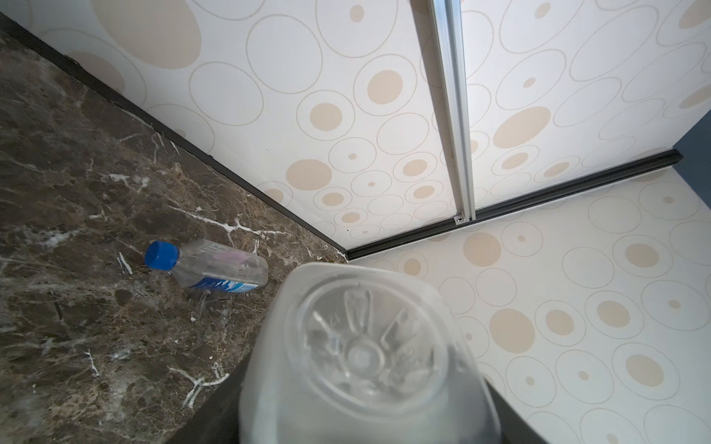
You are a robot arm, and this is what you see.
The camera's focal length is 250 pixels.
**Question:** Guess how far point 97,386 is from the lens.
**Answer:** Roughly 0.237 m from the viewpoint.

**Question:** Who is nearer to the camera, point 450,385 or point 641,39?
**Answer:** Closer: point 450,385

**Question:** I'm wondering how far point 97,386 is from point 266,241.
**Answer:** They're about 0.307 m apart.

**Question:** Work out how far point 299,27 is from point 159,246.
**Answer:** About 0.307 m apart.

